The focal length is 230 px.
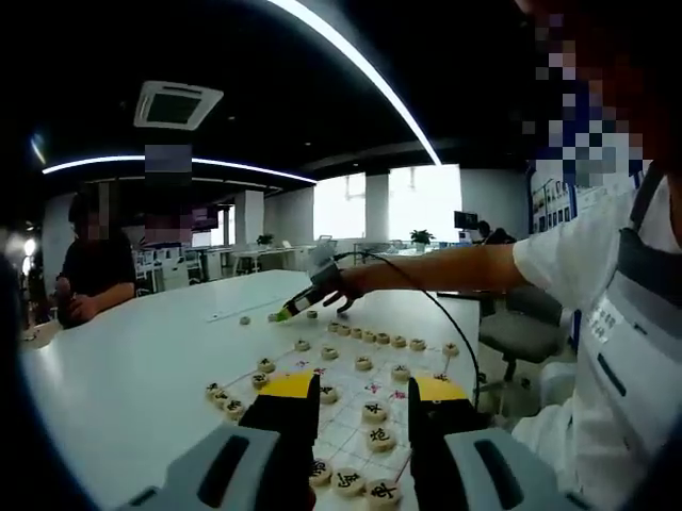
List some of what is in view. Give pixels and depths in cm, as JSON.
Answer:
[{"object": "white gridded chessboard", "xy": [357, 421], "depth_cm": 20.5}]

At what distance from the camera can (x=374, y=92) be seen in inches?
85.24

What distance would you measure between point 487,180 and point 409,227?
199.4cm

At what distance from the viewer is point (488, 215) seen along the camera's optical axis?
3.80 meters

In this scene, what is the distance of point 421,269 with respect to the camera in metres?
0.44

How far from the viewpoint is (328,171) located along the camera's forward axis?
18.077 ft

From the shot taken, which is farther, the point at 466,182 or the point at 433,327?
the point at 466,182

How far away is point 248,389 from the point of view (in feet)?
0.82

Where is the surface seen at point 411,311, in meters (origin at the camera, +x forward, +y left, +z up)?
(0.570, -0.145, -0.100)

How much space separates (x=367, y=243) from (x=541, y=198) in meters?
3.80

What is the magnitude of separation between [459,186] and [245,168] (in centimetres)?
457.1

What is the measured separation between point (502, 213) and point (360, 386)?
4622 millimetres

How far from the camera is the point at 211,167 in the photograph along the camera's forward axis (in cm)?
383.6

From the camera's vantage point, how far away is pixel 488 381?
3.884 ft

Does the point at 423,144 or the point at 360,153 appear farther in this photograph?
the point at 360,153

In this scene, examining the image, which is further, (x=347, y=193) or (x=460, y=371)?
(x=347, y=193)

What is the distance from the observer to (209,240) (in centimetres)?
278.6

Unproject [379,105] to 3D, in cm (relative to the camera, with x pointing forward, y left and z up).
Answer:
(251.1, -32.9, 235.4)
